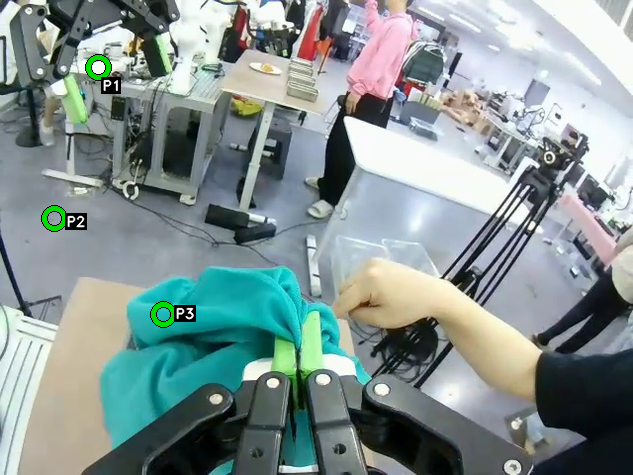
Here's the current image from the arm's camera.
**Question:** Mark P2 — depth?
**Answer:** 1.74 m

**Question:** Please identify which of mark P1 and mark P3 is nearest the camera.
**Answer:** mark P3

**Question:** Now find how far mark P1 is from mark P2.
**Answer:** 0.91 m

